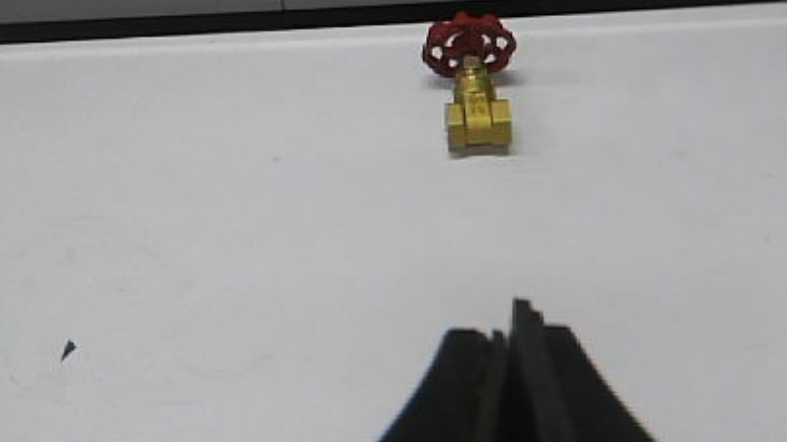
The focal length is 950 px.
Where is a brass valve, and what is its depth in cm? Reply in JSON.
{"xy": [466, 47], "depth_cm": 52.8}
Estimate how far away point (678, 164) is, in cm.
50.2
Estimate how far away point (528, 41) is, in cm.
57.9
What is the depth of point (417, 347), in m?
0.416
